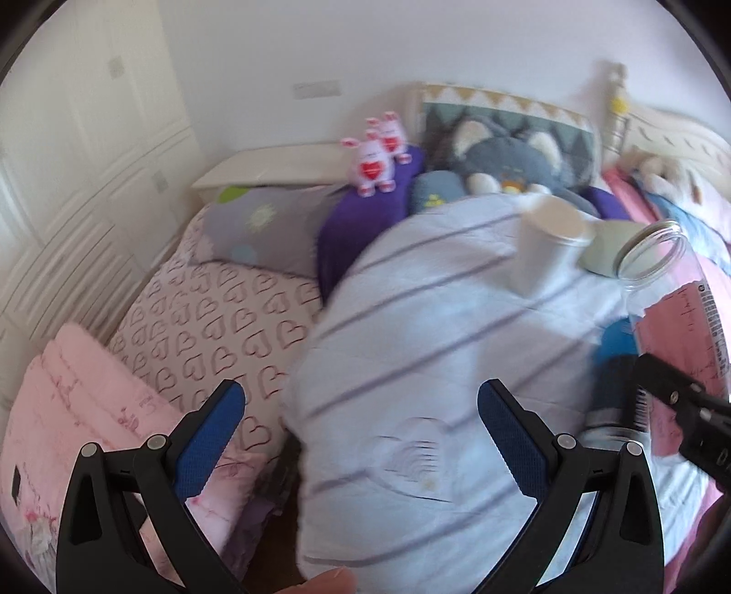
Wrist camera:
1. Kindly provide the distance between the white paper cup at (544, 247) and pixel (248, 102).
A: 158 cm
B: 225 cm
A: 158 cm
2. I need to know which is nearer the camera, the soft striped quilt at (434, 357) or pixel (464, 434).
A: pixel (464, 434)
B: the soft striped quilt at (434, 357)
A: pixel (464, 434)
3. Depth-wise, which is further back, pixel (282, 124) or the white paper cup at (544, 247)?
A: pixel (282, 124)
B: the white paper cup at (544, 247)
A: pixel (282, 124)
4. How far does pixel (497, 522) lie from the point of view of this shot?
A: 6 cm
B: 13 cm
B: 13 cm
5. Say the depth of pixel (527, 228).
A: 38 cm
B: 21 cm
C: 11 cm
D: 72 cm
B: 21 cm
